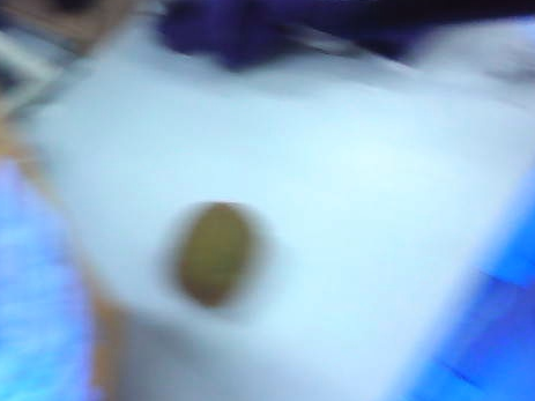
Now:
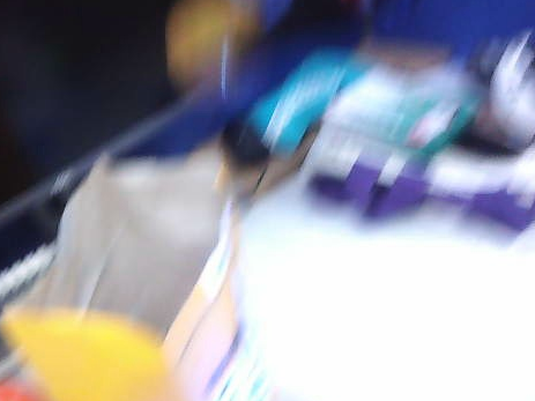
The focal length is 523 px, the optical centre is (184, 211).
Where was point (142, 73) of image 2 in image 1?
out of view
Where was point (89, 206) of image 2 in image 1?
out of view
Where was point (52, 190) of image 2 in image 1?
out of view
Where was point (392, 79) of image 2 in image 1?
out of view
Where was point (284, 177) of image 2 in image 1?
[102, 25]
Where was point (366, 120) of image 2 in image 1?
out of view
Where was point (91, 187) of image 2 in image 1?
out of view
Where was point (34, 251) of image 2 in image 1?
out of view
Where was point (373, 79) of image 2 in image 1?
out of view
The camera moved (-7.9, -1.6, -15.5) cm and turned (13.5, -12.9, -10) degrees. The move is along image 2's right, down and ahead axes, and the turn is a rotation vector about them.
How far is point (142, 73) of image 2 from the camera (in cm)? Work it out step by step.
Match in image 1: out of view, so can't triangulate
Depth by eye ≈ 61.3 cm
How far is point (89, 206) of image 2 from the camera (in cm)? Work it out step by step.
Match in image 1: out of view, so can't triangulate
Depth by eye ≈ 35.4 cm
